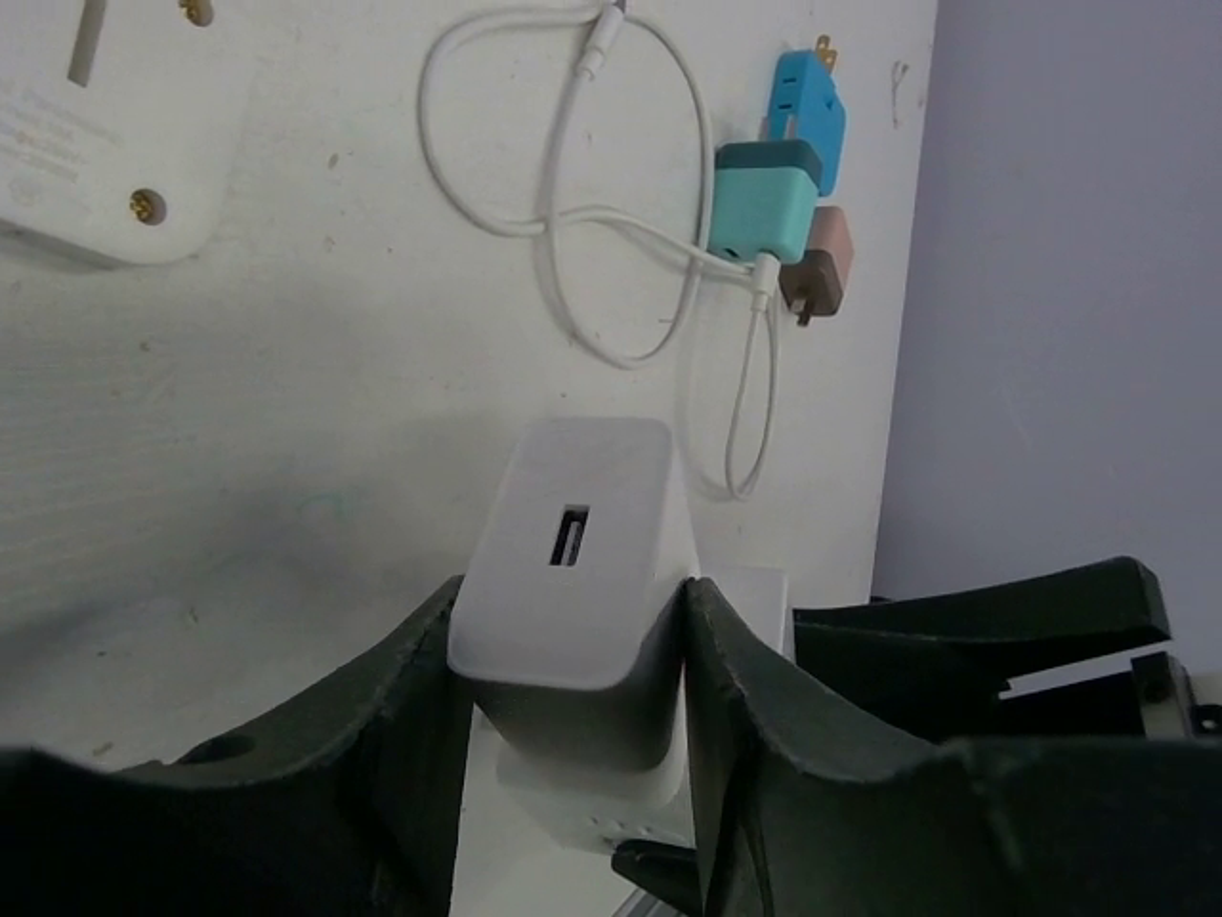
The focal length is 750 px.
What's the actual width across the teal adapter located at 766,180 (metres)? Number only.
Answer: 0.042
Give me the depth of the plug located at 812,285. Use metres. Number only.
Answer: 0.392
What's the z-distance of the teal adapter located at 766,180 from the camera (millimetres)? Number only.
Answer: 302
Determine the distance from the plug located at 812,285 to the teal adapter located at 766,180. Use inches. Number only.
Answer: 4.0
